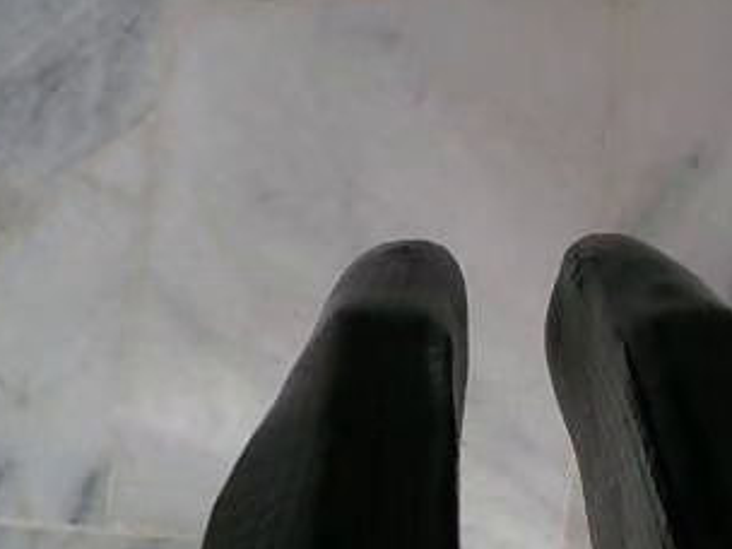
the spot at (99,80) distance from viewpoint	29.3 inches
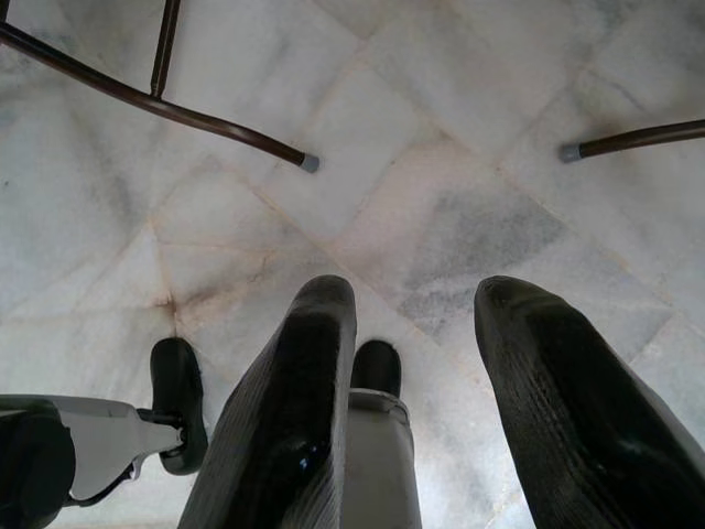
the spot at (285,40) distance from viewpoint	28.1 inches
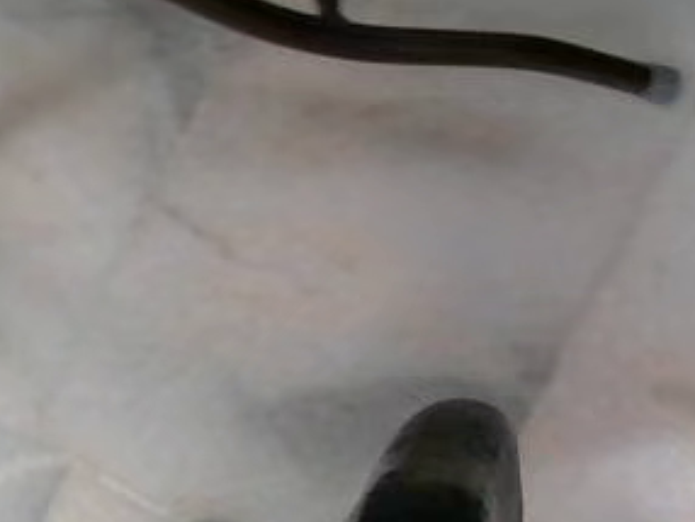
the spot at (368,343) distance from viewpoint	27.4 inches
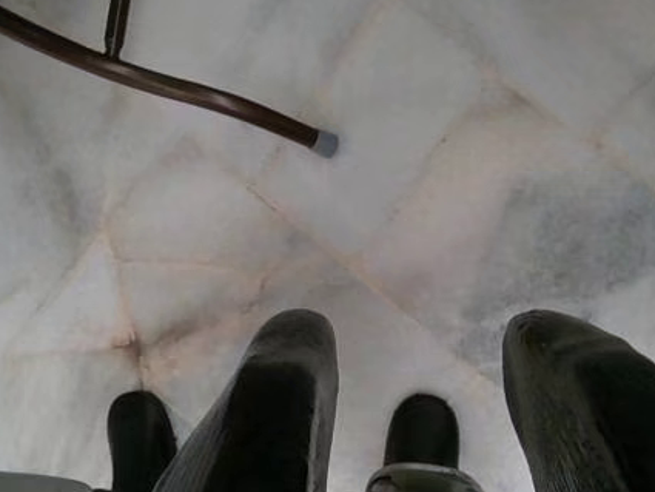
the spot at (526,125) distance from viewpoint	25.9 inches
